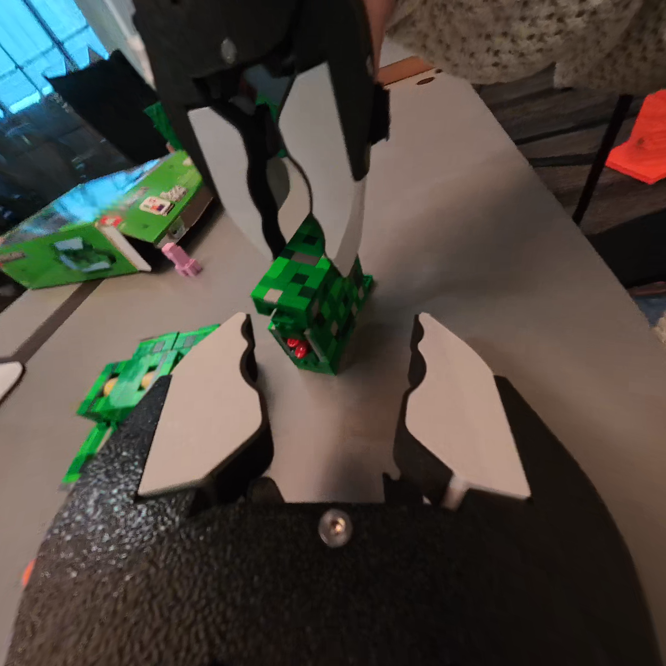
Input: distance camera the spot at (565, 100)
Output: 1889 millimetres.
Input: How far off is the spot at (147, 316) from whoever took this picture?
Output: 314 millimetres.
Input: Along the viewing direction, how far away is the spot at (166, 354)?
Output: 160 millimetres.
